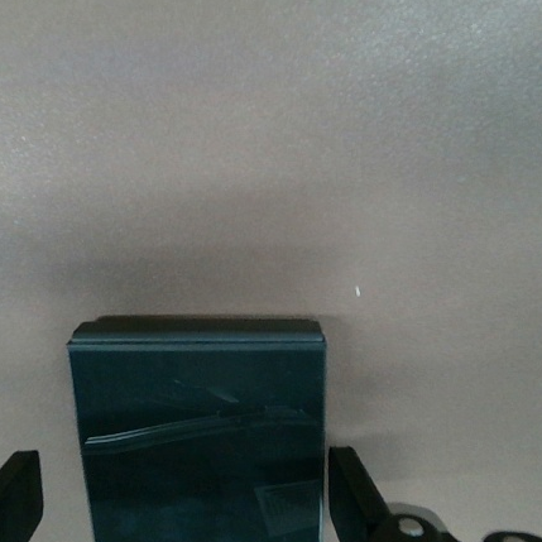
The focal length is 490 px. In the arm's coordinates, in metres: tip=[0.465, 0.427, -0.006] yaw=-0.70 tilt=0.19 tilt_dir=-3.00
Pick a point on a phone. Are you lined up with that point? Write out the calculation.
Phone: at (196, 444)
Where the gripper would land: (185, 457)
Offset right in the image ≈ 0.008 m
Offset up in the image ≈ 0.020 m
Image right, in the arm's axes = (cos(yaw), sin(yaw)) = (cos(-0.70), sin(-0.70)) = (0.765, -0.644)
Image up, in the arm's axes = (-sin(yaw), cos(yaw)) = (0.644, 0.765)
Move = offset right × image right + offset up × image up = 0.008 × (0.765, -0.644) + 0.020 × (0.644, 0.765) = (0.019, 0.010) m
Goal = tip + move = (0.465, 0.427) + (0.019, 0.010) = (0.484, 0.437) m
Distance to move = √(0.019² + 0.010²) = 0.021 m
Lined up (within 0.02 m)? 0.021 ≥ 0.02, so no
